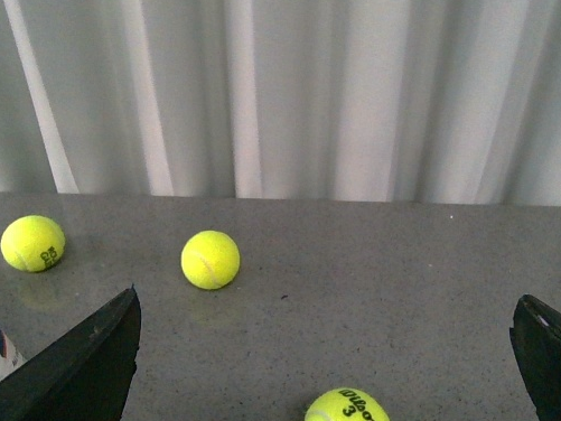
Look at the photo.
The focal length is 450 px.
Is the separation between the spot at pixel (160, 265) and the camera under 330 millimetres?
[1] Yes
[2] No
2
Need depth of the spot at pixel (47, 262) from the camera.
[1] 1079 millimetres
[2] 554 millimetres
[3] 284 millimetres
2
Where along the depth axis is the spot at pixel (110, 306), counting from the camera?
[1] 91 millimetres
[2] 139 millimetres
1
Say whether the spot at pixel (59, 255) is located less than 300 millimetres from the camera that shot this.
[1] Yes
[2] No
2
